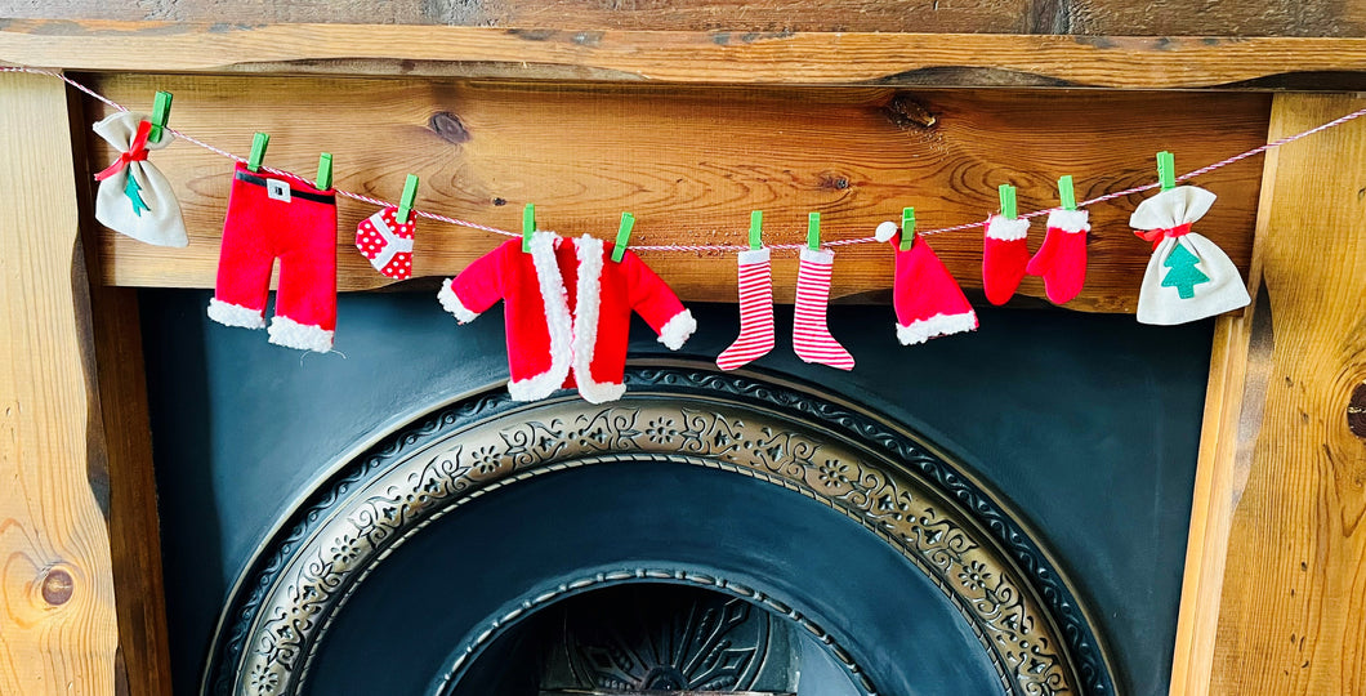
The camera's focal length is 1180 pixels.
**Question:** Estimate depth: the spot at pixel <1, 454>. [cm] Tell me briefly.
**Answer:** Close to 107.1cm.

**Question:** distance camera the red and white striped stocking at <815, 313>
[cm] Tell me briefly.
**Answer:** It's 101.1cm away.

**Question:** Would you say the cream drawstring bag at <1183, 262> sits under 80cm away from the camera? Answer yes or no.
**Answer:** no

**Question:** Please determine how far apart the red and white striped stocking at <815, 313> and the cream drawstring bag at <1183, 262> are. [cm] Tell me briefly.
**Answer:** 30.6cm or so.

